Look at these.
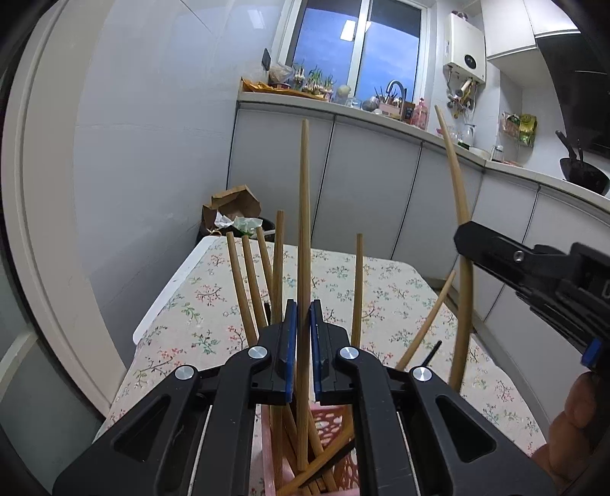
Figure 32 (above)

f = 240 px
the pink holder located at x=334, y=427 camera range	14 centimeters.
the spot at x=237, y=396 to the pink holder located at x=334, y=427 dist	13 centimeters.
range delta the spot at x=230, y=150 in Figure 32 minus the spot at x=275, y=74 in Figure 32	-27 centimeters.
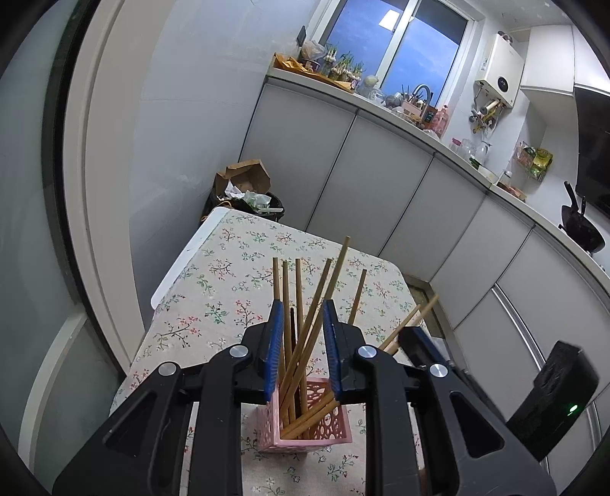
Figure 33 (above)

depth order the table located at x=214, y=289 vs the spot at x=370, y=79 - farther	The spot at x=370, y=79.
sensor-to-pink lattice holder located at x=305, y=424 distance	19 centimeters.
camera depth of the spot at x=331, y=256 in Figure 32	59 centimeters.
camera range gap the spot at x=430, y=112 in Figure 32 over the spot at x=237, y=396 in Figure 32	122 centimeters.
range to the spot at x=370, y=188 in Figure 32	95 centimeters.
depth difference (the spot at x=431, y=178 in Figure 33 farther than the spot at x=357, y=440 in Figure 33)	71 centimeters.
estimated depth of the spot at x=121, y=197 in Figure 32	32 centimeters.
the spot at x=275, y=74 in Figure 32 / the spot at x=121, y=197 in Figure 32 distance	131 centimeters.
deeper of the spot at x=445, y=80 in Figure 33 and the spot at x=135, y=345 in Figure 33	The spot at x=445, y=80 in Figure 33.
